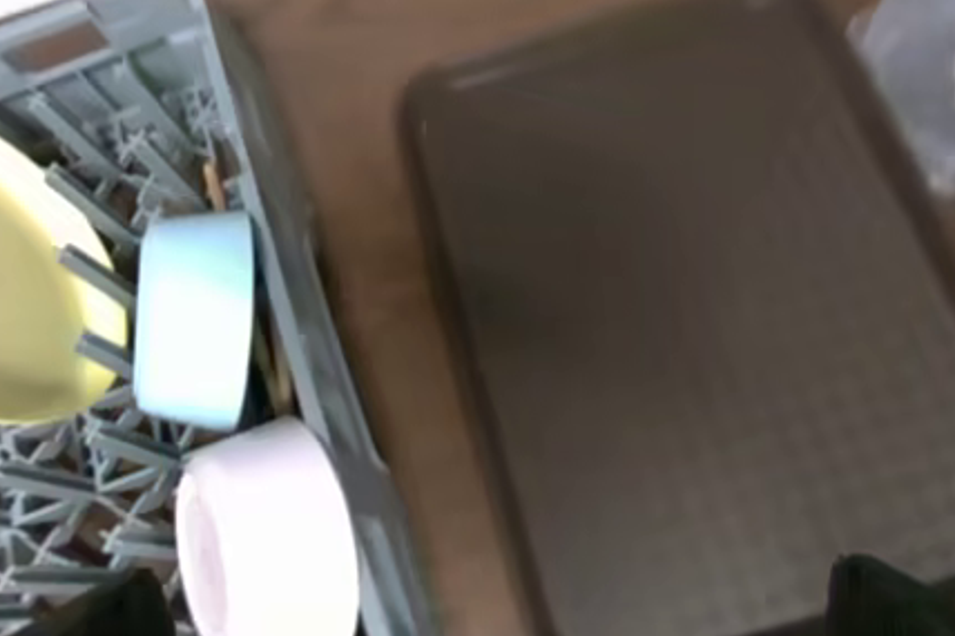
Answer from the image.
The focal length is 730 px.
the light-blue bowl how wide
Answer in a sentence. Side to side, the width of the light-blue bowl is about 2.2 in.
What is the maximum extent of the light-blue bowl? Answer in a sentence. Tip to tip, the light-blue bowl measures about 4.0 in.
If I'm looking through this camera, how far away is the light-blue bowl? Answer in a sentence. The range from the camera to the light-blue bowl is 13.4 in.
